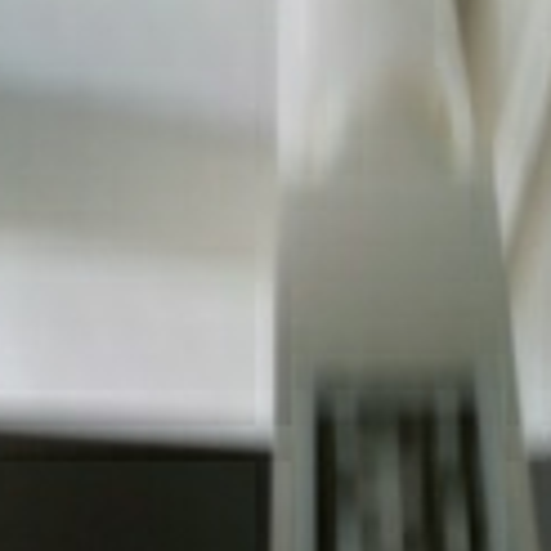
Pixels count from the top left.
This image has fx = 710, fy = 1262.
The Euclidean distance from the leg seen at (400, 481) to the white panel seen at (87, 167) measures 7.9 centimetres.
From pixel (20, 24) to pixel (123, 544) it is 10.2 centimetres.
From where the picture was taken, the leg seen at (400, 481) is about 8.4 centimetres away.
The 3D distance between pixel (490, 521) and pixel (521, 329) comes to 6.0 centimetres.
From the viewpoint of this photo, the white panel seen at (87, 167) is 13.9 centimetres away.
